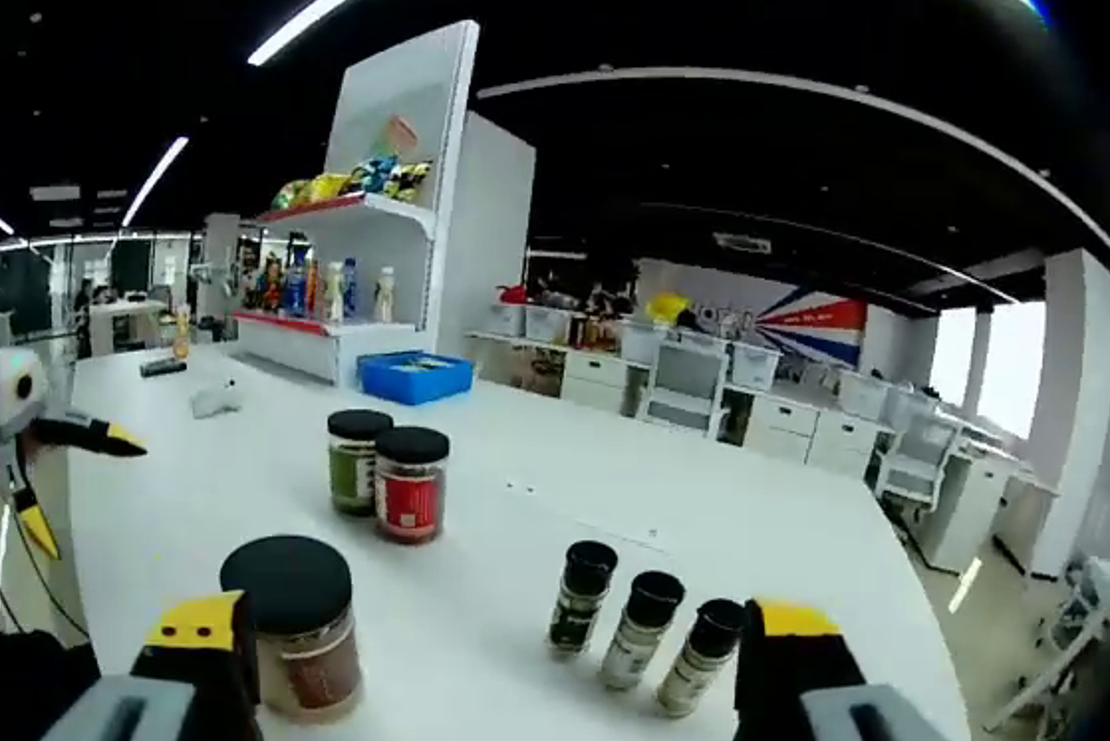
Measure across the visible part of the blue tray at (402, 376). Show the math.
Physical span ≈ 30.9 cm
Edge pixels: (360, 378), (471, 378)
Span in the image = 471 - 360 = 111 px
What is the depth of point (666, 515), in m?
0.590
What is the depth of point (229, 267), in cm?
471.2
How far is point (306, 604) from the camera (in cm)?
19.3
